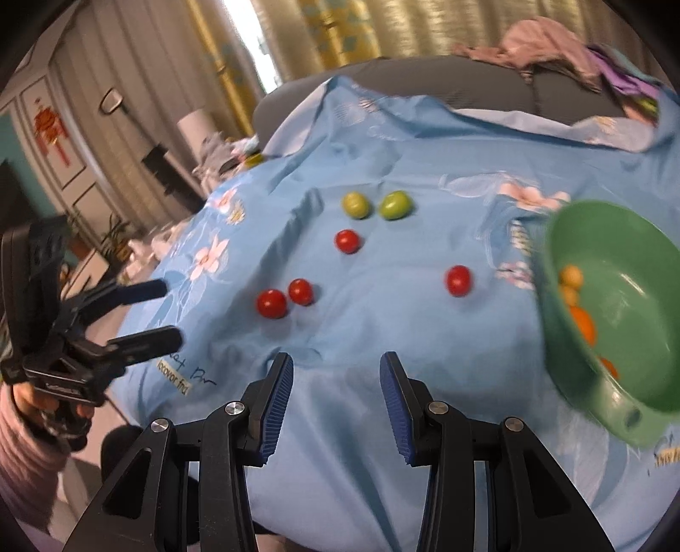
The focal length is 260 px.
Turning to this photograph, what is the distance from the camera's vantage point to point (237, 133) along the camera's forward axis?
3.646 feet

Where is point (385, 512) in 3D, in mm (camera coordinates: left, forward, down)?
(-31, 125, 146)

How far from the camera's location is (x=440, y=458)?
5.6 centimetres

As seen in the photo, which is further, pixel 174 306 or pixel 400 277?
pixel 174 306

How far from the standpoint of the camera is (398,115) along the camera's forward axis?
18.30 inches

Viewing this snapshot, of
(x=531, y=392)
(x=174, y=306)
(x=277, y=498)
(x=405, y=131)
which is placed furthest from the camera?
(x=405, y=131)

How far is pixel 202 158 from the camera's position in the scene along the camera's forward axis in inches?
26.95

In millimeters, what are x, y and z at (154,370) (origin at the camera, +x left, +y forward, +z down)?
(235, 263, 100)

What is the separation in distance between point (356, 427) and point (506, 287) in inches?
6.31

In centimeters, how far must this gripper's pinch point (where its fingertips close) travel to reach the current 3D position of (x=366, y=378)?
4.8

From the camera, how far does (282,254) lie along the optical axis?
320 mm

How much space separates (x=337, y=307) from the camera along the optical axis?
258 millimetres

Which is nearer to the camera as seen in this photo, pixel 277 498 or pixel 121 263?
pixel 277 498

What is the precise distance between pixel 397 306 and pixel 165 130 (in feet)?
5.487

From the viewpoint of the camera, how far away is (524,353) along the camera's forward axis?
0.142 meters

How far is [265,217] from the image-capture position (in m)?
0.392

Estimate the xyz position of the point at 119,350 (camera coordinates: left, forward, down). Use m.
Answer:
(0.127, 0.109, 0.034)

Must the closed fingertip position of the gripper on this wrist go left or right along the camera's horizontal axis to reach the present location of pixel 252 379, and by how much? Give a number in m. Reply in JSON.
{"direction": "left", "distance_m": 0.071}

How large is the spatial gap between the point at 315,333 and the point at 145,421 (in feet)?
0.776

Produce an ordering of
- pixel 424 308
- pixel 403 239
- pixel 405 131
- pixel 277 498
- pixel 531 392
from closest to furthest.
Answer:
pixel 531 392
pixel 277 498
pixel 424 308
pixel 403 239
pixel 405 131

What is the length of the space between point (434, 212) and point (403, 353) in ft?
0.647

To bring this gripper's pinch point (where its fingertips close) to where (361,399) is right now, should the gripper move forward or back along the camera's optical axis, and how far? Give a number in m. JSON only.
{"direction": "forward", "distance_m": 0.036}

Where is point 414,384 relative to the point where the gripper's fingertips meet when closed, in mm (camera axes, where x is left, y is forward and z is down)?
(-28, -35, -1)

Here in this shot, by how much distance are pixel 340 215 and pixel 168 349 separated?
0.291 meters

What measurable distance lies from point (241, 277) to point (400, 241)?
208 mm

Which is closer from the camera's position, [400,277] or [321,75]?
[400,277]

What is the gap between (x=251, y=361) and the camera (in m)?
0.201
